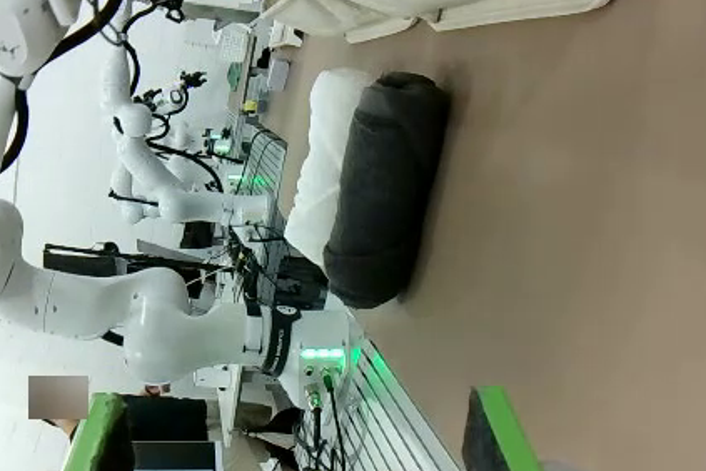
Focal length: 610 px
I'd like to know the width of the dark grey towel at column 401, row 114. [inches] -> 3.1 in
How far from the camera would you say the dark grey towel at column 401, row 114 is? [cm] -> 48.6 cm
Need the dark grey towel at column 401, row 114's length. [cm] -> 21.0 cm
